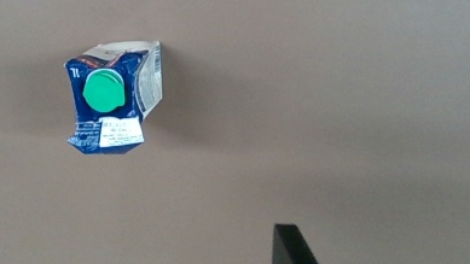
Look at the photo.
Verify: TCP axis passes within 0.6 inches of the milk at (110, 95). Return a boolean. False
